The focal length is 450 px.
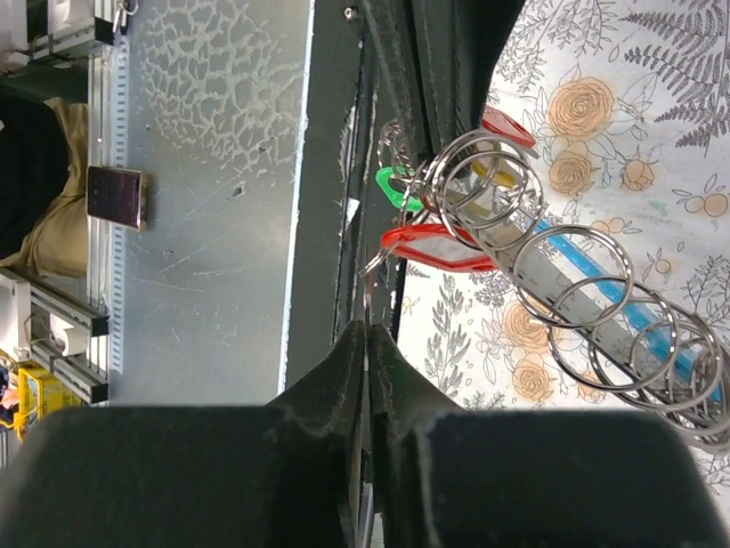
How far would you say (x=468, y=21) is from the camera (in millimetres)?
94

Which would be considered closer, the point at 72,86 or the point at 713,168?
the point at 713,168

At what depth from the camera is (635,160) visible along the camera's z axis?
0.896 ft

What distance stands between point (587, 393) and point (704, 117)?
181 millimetres

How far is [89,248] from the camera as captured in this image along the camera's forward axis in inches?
27.99

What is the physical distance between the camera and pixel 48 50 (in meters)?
0.696

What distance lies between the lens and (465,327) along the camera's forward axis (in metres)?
0.347

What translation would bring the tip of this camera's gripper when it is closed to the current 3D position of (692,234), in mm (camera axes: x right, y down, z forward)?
(191, -45, 110)

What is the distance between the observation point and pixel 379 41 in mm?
95

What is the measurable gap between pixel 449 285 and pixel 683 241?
0.510 ft

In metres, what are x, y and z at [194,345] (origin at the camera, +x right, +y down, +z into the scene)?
(-0.219, 0.083, 0.558)

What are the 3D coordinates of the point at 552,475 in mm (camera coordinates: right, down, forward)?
(13, 14, 31)

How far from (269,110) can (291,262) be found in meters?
0.155

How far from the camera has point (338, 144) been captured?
40.2 cm

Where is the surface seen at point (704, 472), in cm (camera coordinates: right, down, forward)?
(20.1, 11.6, 26.5)

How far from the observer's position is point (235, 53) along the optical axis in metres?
0.475

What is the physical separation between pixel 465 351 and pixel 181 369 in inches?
15.70

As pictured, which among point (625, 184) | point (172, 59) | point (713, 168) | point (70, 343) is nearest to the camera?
point (713, 168)

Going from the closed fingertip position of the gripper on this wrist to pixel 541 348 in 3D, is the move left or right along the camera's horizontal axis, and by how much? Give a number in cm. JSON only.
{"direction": "right", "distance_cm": 12.3}

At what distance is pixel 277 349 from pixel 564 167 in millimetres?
321

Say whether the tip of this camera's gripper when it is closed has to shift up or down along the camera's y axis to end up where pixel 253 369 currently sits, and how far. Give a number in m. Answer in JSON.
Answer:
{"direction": "down", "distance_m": 0.081}

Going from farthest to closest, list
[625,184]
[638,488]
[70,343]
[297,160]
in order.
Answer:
1. [70,343]
2. [297,160]
3. [625,184]
4. [638,488]

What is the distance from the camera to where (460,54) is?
0.092m

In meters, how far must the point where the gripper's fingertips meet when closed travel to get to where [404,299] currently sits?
0.231

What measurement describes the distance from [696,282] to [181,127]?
0.540 m

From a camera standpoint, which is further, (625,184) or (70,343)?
(70,343)

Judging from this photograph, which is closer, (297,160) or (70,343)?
(297,160)
